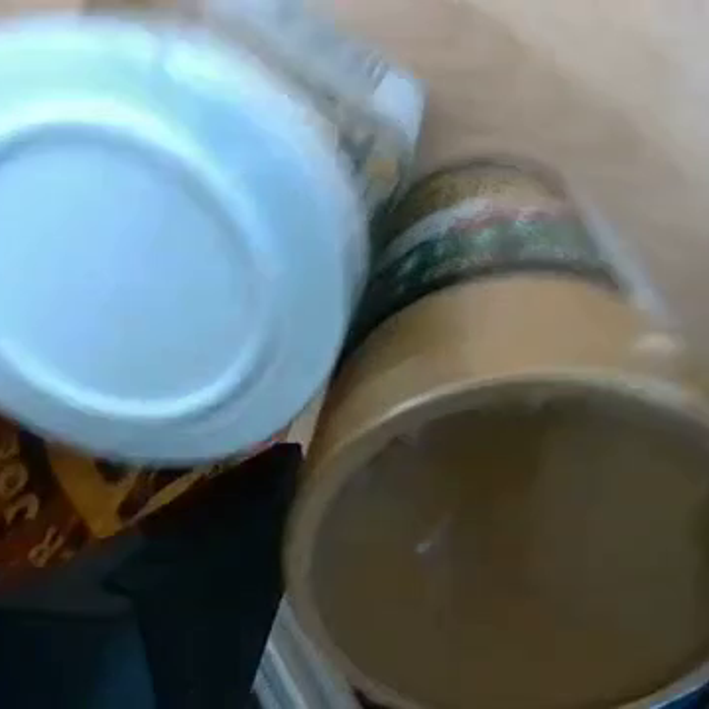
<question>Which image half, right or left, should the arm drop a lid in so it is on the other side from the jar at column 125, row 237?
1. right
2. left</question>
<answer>1.</answer>
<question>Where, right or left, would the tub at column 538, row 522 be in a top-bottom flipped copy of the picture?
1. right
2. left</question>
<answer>1.</answer>
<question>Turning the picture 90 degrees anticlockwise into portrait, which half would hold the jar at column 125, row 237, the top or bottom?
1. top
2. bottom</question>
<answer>2.</answer>
